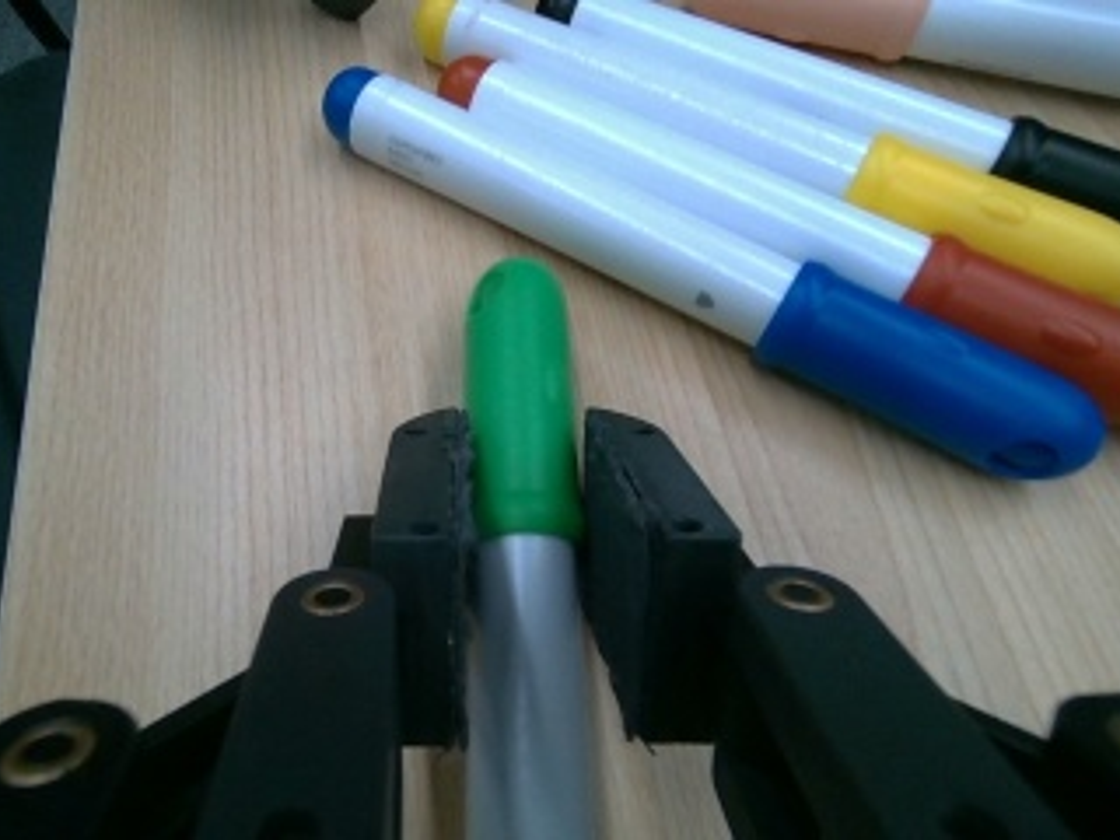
**If the green marker at [530, 768] were picked up and set down right beside the blue-capped marker at [929, 376], would it have moved mostly away from the camera or toward the camera?
A. toward the camera
B. away from the camera**
B.

**If pixel rows were numbered from the bottom of the photo upward, which of the green marker at [530, 768] or the blue-capped marker at [929, 376] would sit on a higher-numbered row?
A. the green marker
B. the blue-capped marker**
B.

**If a robot cleared objects in order of distance from the camera, nearest first, would the green marker at [530, 768] be cleared before the blue-capped marker at [929, 376]?
A. no
B. yes**
B.

**After a 180-degree roll of the camera about its lens axis, is the green marker at [530, 768] pictured to the left or right of the blue-capped marker at [929, 376]?
A. right
B. left**
A.

